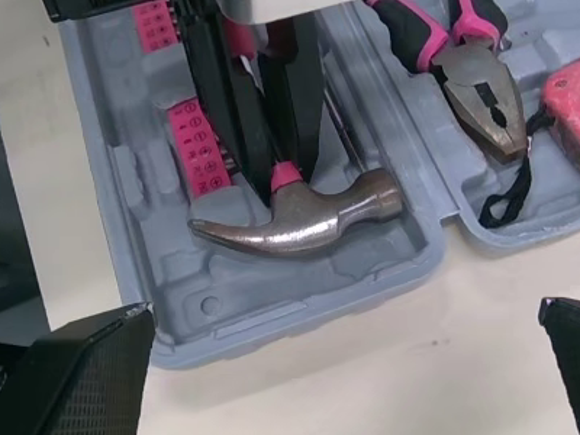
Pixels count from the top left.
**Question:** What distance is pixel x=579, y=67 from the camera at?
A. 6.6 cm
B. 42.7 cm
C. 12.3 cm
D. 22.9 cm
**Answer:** D. 22.9 cm

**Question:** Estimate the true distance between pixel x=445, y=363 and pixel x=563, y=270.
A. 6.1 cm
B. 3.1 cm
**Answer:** A. 6.1 cm

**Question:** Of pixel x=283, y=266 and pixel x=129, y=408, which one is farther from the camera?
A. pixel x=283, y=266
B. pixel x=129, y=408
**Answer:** A. pixel x=283, y=266

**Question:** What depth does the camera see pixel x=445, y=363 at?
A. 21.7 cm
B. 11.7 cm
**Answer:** A. 21.7 cm

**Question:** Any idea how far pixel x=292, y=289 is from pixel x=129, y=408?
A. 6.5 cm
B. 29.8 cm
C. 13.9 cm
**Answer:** C. 13.9 cm

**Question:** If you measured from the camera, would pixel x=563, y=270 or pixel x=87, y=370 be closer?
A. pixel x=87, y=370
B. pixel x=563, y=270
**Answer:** A. pixel x=87, y=370

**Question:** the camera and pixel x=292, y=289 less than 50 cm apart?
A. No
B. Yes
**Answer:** B. Yes

